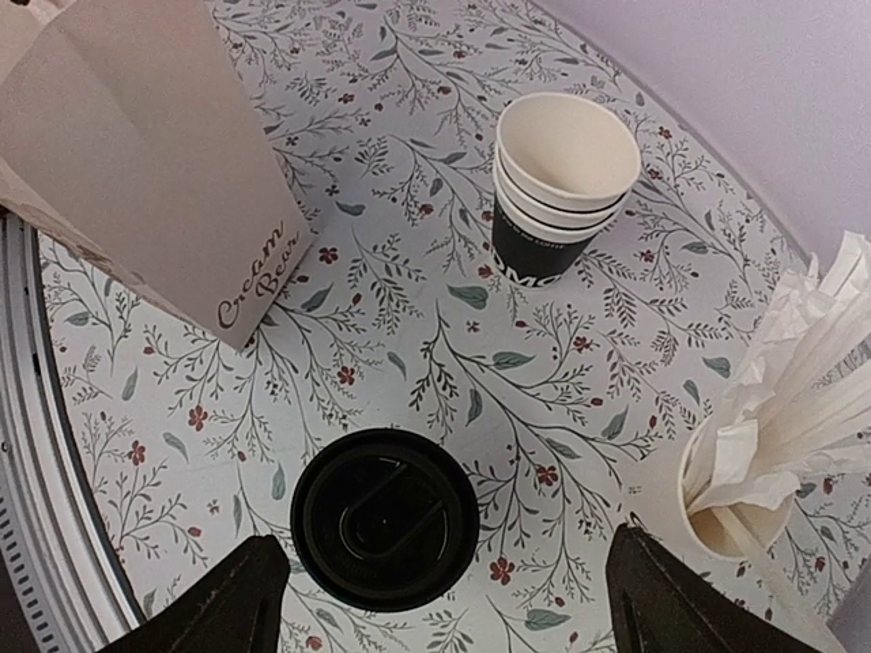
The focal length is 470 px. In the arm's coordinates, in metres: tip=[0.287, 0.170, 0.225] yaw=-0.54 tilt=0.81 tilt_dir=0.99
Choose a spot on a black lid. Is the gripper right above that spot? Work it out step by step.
Black lid: at (385, 523)
Where the gripper would land: (432, 529)
Error right in the picture ≈ -0.021 m
Error up in the picture ≈ 0.002 m
Picture right, in the arm's axes = (cos(yaw), sin(yaw)) = (cos(-0.54), sin(-0.54)) = (0.858, -0.514)
Picture up, in the arm's axes = (-sin(yaw), cos(yaw)) = (0.514, 0.858)
Move = error right * picture right + error up * picture up = -0.021 * (0.858, -0.514) + 0.002 * (0.514, 0.858) = (-0.017, 0.013) m
Target = tip + move = (0.287, 0.170) + (-0.017, 0.013) = (0.270, 0.183) m
Distance to move = sqrt((-0.017)^2 + 0.013^2) = 0.021 m
Lined up (within 0.02 m)? 0.021 >= 0.02, so no
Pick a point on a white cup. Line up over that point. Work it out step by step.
White cup: at (569, 153)
Where the gripper would land: (432, 529)
Error right in the picture ≈ 0.094 m
Error up in the picture ≈ 0.219 m
Picture right, in the arm's axes = (cos(yaw), sin(yaw)) = (cos(-0.54), sin(-0.54)) = (0.858, -0.514)
Picture up, in the arm's axes = (-sin(yaw), cos(yaw)) = (0.514, 0.858)
Move = error right * picture right + error up * picture up = 0.094 * (0.858, -0.514) + 0.219 * (0.514, 0.858) = (0.193, 0.140) m
Target = tip + move = (0.287, 0.170) + (0.193, 0.140) = (0.480, 0.310) m
Distance to move = sqrt(0.193^2 + 0.140^2) = 0.238 m
Lined up before moving (within 0.02 m)? 0.238 >= 0.02, so no
